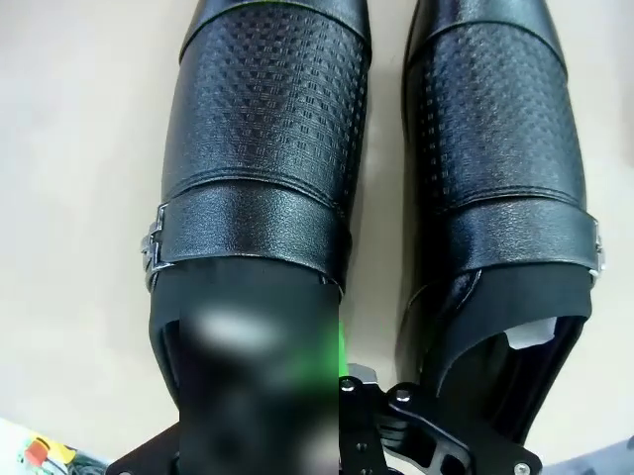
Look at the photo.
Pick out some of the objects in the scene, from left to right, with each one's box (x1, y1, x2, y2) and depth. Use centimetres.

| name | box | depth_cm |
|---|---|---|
| black leather shoe | [144, 0, 370, 474] | 9.5 |
| black leather shoe | [397, 0, 602, 442] | 10.3 |

